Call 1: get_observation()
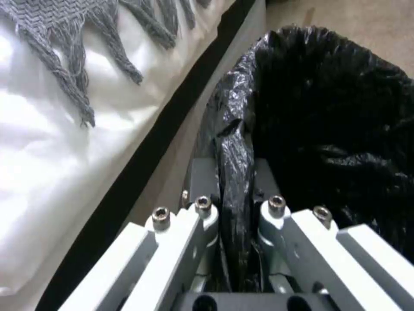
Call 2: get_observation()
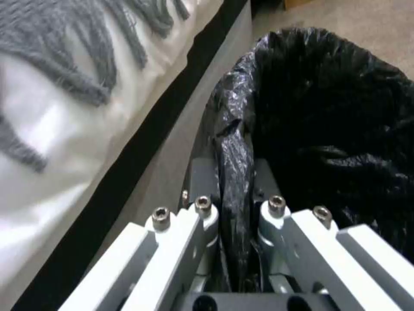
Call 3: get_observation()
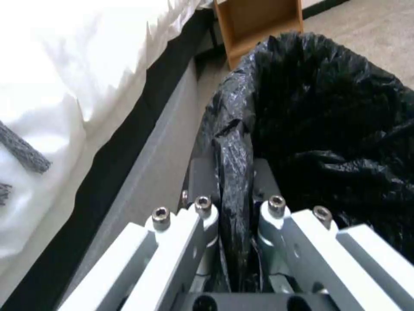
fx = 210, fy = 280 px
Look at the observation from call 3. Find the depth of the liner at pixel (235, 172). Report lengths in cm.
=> The liner at pixel (235, 172) has a depth from the camera of 10.2 cm.
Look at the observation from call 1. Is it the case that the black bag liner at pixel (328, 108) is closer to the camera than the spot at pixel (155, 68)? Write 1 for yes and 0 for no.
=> 1
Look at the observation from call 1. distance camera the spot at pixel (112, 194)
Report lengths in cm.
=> The camera is separated from the spot at pixel (112, 194) by 34.2 cm.
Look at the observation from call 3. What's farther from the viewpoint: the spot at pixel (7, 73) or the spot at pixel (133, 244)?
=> For the spot at pixel (7, 73) versus the spot at pixel (133, 244), the deeper object is the spot at pixel (7, 73).
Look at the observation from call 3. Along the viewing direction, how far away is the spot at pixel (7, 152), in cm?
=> The picture puts the spot at pixel (7, 152) at a depth of 22.3 cm.
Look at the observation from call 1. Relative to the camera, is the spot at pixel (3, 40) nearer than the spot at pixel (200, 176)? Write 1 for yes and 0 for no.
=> 0
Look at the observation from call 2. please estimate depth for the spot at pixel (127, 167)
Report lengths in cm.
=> In camera coordinates, the spot at pixel (127, 167) has a depth of 37.7 cm.
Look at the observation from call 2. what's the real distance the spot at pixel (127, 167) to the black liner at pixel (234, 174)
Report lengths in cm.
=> In the real scene, the spot at pixel (127, 167) and the black liner at pixel (234, 174) are separated by 31.5 cm, point to point.
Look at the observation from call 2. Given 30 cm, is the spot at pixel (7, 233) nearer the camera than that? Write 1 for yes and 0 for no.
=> 1
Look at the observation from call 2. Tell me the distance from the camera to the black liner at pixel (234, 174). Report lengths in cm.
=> The black liner at pixel (234, 174) has a depth from the camera of 10.3 cm.
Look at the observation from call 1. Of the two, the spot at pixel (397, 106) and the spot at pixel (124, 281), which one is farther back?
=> Comparing how far the spot at pixel (397, 106) and the spot at pixel (124, 281) are from the camera, the farther is the spot at pixel (397, 106).
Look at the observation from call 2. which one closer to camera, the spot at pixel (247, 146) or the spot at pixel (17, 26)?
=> Between the spot at pixel (247, 146) and the spot at pixel (17, 26), the one more in the foreground is the spot at pixel (247, 146).
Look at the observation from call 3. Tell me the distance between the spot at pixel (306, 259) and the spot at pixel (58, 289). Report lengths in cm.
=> A straight line from the spot at pixel (306, 259) to the spot at pixel (58, 289) would be 38.2 cm long.
